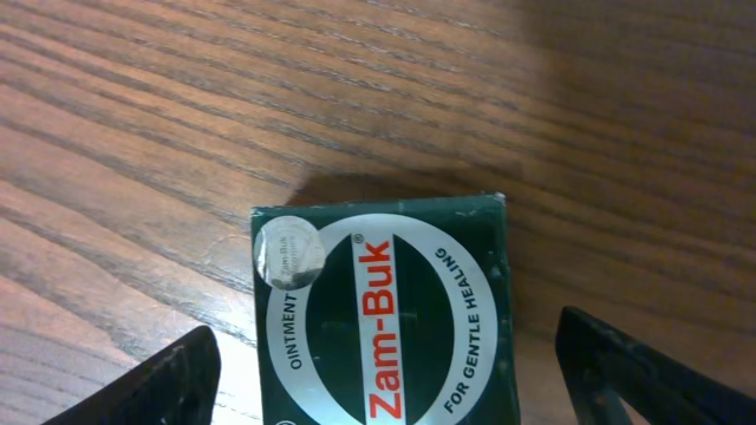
hand move to the green cardboard Zam-Buk box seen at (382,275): Right 0.2 cm, up 2.0 cm, forward 0.4 cm
